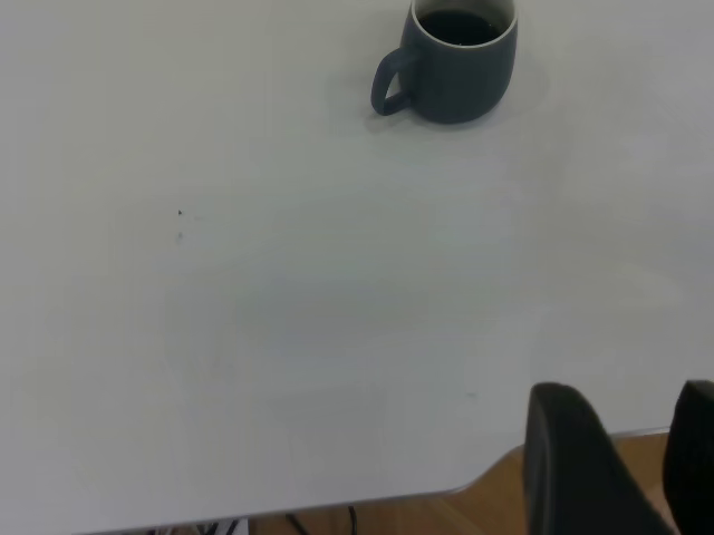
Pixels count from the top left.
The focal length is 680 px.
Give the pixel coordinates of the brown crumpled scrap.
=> I can't tell, because I don't see any brown crumpled scrap.
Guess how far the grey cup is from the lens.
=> Its depth is about 0.494 m.
